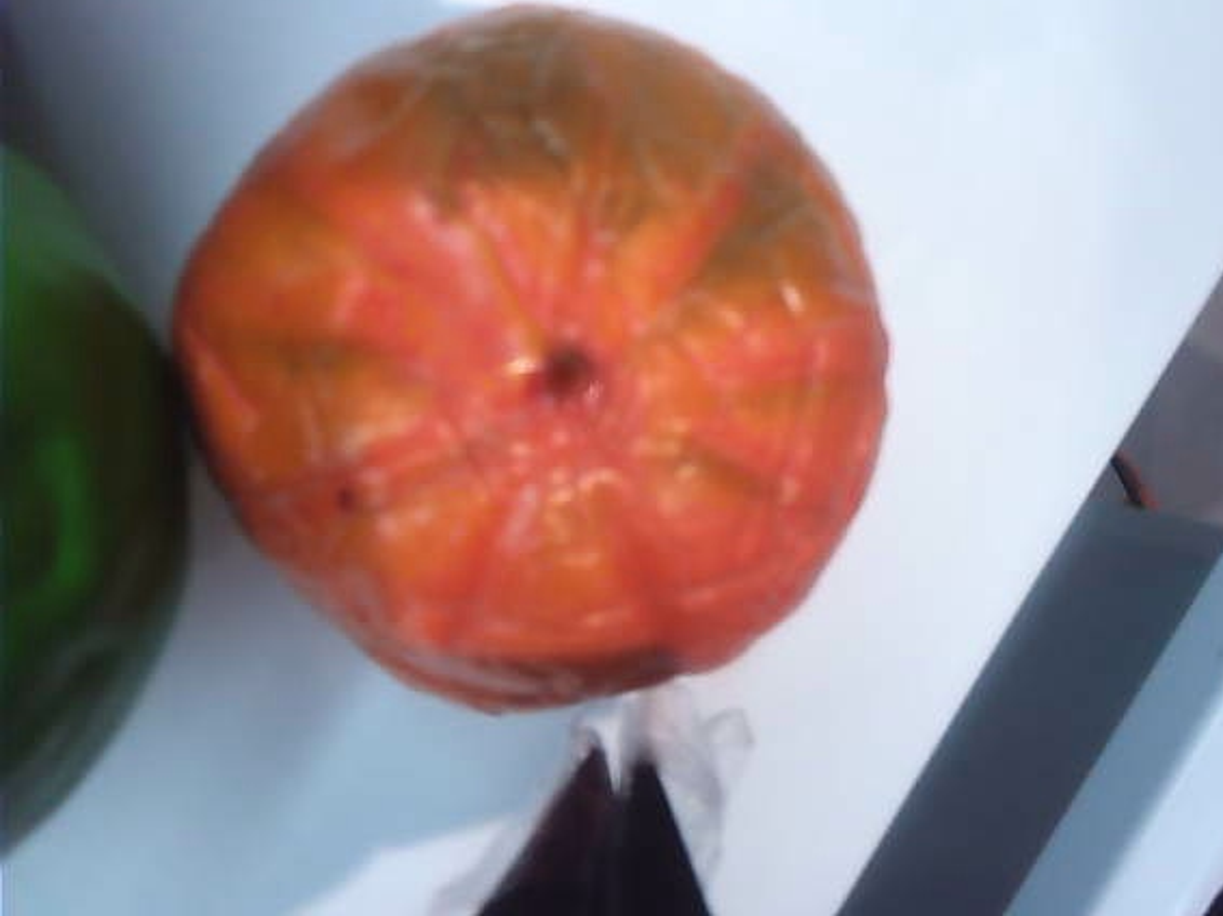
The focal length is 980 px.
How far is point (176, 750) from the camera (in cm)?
13.6
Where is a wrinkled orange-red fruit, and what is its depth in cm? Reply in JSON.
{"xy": [530, 333], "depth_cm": 7.6}
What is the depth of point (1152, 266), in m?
0.188
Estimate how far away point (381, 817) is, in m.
0.148
